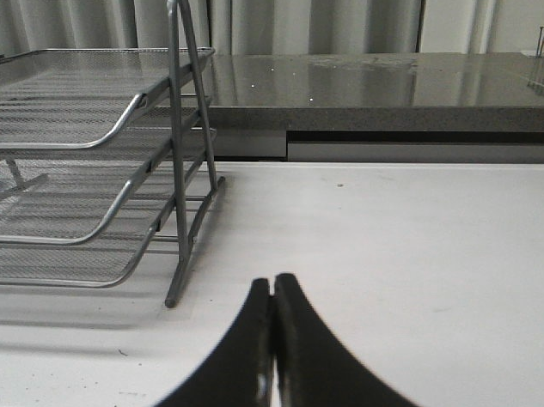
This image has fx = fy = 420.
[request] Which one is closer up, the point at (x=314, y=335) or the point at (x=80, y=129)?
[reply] The point at (x=314, y=335).
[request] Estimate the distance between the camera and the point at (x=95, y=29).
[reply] It's 121 cm away.
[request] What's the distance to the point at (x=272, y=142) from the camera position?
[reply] About 70 cm from the camera.
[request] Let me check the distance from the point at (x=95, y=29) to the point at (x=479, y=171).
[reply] ~109 cm
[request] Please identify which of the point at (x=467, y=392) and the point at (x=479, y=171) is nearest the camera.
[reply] It's the point at (x=467, y=392).
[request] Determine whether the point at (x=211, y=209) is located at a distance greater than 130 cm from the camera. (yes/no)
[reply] No.
